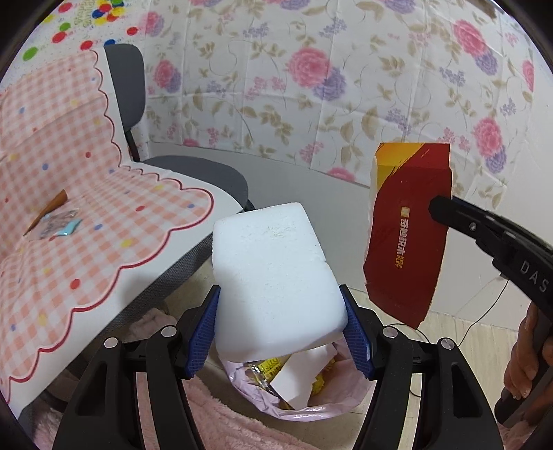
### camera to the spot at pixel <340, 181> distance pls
54.6cm

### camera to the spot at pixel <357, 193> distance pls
54.8cm

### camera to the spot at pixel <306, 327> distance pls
9.3cm

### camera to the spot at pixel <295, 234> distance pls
13.5cm

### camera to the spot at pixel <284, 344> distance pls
9.0cm

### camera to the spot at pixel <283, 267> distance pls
11.7cm

